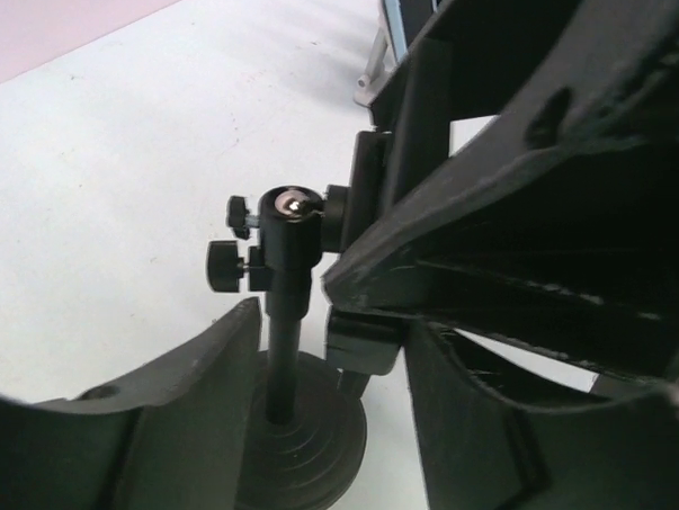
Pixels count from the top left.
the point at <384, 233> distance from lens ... 4.0 inches
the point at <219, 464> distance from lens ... 3.9 inches
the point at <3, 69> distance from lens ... 20.9 inches
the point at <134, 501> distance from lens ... 2.6 inches
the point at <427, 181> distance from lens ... 3.7 inches
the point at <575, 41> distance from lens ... 2.5 inches
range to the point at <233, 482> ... 4.5 inches
